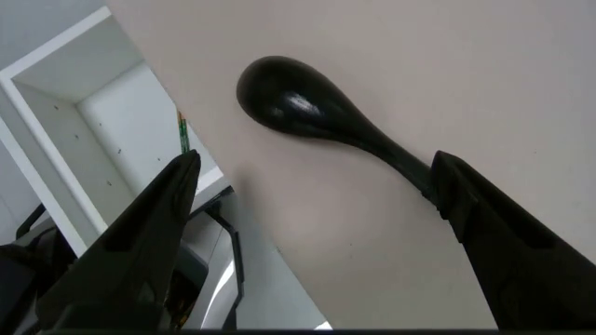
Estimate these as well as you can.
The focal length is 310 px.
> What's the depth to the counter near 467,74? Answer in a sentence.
The camera sees the counter near 467,74 at a depth of 19.6 centimetres.
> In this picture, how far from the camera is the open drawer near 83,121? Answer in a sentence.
The z-distance from the camera to the open drawer near 83,121 is 59.3 centimetres.
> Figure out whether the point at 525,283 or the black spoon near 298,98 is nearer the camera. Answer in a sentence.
Between the black spoon near 298,98 and the point at 525,283, the one closer to the camera is the point at 525,283.
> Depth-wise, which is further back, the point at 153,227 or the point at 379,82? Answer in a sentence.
Of the point at 153,227 and the point at 379,82, the one sitting further away is the point at 379,82.
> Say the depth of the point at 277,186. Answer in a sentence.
The distance from the camera to the point at 277,186 is 17.9 centimetres.
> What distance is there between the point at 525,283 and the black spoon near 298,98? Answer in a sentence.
Between the point at 525,283 and the black spoon near 298,98, the distance is 11.6 centimetres.
